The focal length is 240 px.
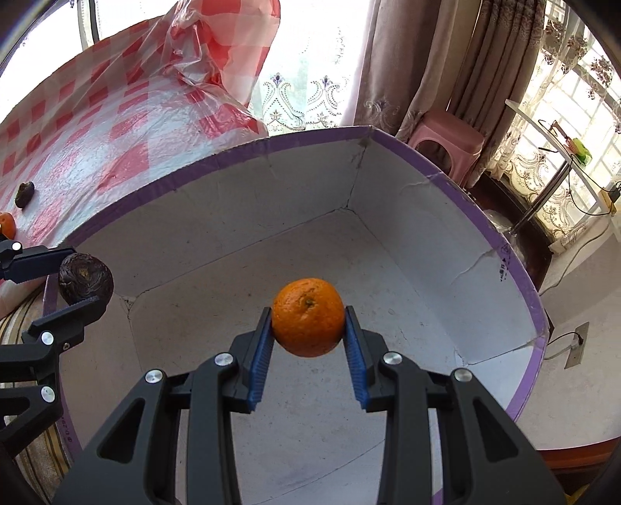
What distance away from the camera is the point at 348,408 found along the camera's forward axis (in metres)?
0.176

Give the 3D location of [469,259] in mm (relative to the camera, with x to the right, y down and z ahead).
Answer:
(138, 4, 174)

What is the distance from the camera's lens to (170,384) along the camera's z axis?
0.066 m

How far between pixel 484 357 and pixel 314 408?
16.8 centimetres

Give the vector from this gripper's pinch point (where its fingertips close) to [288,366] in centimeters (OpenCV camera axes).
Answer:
(-1.9, 6.1, 6.4)

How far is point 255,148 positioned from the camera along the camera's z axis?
0.564 feet

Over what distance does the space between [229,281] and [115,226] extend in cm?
12.5

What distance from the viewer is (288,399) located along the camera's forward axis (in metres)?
0.178

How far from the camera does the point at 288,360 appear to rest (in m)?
0.196

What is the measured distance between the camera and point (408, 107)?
2.568 feet

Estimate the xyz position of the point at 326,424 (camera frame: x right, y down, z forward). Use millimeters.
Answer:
(15, 145, 168)

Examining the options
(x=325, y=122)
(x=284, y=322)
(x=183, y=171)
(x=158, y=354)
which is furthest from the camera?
(x=325, y=122)

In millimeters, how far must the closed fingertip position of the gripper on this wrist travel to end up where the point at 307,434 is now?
119

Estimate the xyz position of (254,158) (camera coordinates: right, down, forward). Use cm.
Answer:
(-4.4, -7.7, 17.6)

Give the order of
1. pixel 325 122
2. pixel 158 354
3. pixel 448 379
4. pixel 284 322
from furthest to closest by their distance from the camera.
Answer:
pixel 325 122
pixel 158 354
pixel 284 322
pixel 448 379

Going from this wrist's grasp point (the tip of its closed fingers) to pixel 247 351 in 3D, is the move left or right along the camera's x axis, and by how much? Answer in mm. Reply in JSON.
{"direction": "left", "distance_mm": 25}

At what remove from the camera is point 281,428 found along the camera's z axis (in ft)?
0.536

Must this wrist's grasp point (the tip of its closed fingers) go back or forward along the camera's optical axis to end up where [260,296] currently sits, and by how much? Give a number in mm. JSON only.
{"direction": "forward", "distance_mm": 96}

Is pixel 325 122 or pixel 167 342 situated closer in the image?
pixel 167 342

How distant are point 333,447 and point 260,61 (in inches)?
19.15

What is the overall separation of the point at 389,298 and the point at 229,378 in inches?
7.66

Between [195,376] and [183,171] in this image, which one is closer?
[195,376]

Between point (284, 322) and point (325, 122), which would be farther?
point (325, 122)

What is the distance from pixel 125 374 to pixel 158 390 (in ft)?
0.522

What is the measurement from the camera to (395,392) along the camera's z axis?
0.208 feet

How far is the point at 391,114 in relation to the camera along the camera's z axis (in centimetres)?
83.7

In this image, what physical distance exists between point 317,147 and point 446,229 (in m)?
0.135
